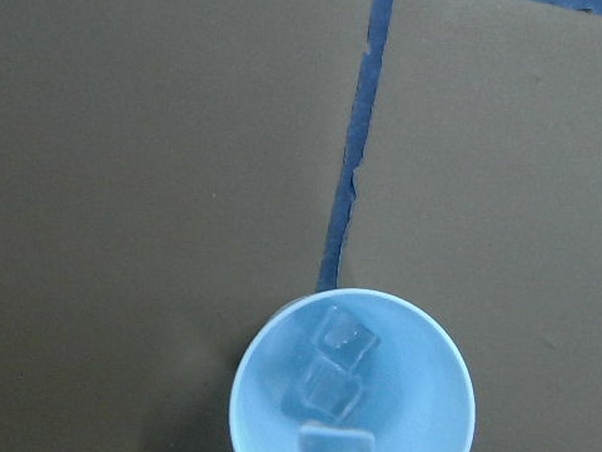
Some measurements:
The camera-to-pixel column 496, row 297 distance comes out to 11 inches.
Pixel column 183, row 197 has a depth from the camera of 10 inches.
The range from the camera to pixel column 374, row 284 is 11 inches.
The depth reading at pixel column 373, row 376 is 10 inches.
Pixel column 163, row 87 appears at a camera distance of 10 inches.
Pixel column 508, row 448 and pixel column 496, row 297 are 3 inches apart.
